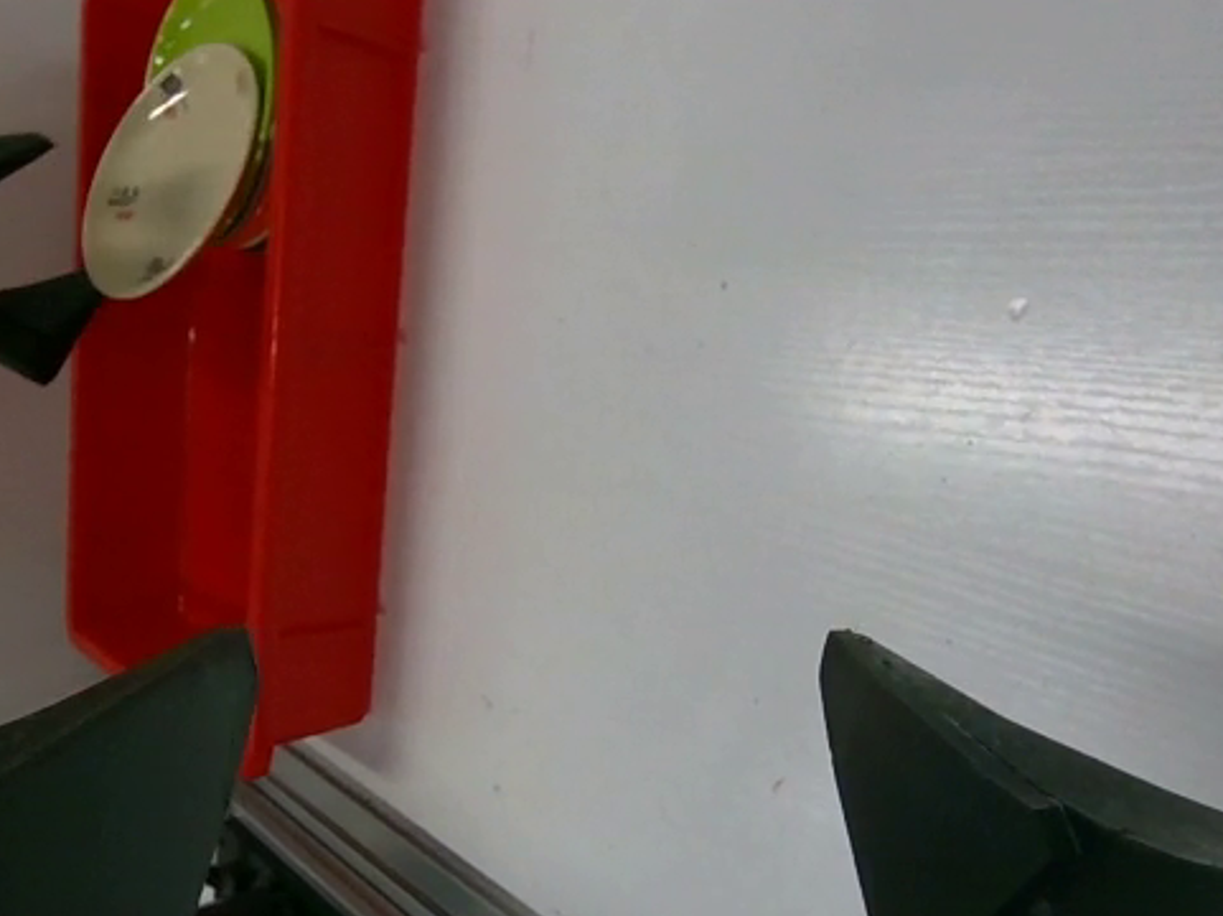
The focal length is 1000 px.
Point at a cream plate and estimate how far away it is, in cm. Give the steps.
Pixel: (179, 151)
Edges: (101, 289), (241, 50)
Size in the image = √((241 - 101)² + (289 - 50)²) = 277 px
True size ≈ 15.1 cm
Distance from the camera = focal length · true size / size in the image = 1000 · 15.1 / 277 = 54.5 cm
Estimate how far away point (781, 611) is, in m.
0.347
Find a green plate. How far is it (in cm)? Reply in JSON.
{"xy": [219, 8], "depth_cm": 52.7}
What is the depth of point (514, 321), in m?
0.446
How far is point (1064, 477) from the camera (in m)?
0.276
